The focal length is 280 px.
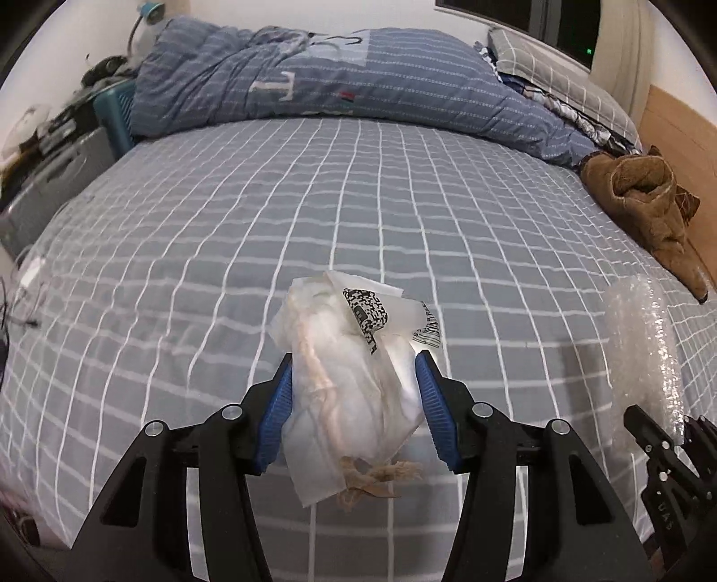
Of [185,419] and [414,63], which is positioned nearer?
[185,419]

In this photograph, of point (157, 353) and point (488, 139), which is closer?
point (157, 353)

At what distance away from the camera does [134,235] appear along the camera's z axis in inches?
11.24

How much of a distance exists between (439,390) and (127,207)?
0.529 m

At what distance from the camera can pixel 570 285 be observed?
0.879 feet

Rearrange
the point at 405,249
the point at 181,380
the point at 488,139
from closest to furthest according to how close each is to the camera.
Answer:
the point at 181,380 < the point at 405,249 < the point at 488,139

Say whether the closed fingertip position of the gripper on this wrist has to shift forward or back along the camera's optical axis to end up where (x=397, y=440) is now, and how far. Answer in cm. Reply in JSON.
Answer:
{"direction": "back", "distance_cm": 4.1}

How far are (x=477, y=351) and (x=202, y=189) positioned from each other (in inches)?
17.30

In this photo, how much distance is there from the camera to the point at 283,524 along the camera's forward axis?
118mm

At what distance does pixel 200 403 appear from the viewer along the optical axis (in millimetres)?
161

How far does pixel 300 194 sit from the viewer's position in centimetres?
35.6

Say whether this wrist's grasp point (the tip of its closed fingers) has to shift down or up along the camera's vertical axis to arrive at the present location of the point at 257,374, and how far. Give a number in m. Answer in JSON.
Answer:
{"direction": "down", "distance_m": 0.023}

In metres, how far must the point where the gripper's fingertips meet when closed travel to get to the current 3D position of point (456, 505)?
0.124

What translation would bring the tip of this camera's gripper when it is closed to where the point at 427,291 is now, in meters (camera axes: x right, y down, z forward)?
(0.067, -0.038, 0.119)

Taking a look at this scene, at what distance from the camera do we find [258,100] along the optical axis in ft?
1.903

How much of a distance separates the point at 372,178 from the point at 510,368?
33.2 centimetres

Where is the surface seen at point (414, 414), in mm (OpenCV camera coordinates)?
(22, 44, 94)

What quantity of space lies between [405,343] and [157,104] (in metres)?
0.873

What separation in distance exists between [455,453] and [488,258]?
0.270 metres

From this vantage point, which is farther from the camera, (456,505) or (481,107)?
(481,107)

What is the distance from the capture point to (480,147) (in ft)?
1.916

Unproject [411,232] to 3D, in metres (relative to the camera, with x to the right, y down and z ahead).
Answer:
(0.064, -0.072, 0.310)

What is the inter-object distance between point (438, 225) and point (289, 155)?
31.3 centimetres

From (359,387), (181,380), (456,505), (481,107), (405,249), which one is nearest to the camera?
(359,387)

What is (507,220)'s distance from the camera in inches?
14.01

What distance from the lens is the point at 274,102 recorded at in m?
0.587

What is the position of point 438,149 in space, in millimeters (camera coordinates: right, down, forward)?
(182, -322, 533)
